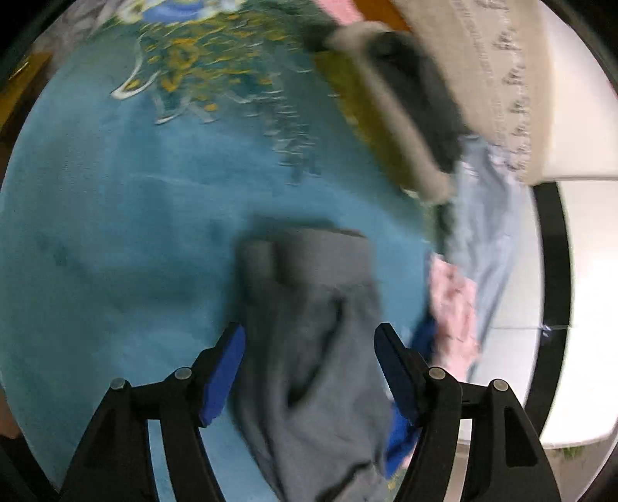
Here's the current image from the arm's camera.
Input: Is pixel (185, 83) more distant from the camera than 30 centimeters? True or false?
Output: False
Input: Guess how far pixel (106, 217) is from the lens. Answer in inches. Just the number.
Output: 4.1
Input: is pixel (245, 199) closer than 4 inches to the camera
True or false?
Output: False
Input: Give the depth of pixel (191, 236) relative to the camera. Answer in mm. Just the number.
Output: 147
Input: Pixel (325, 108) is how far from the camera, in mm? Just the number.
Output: 264
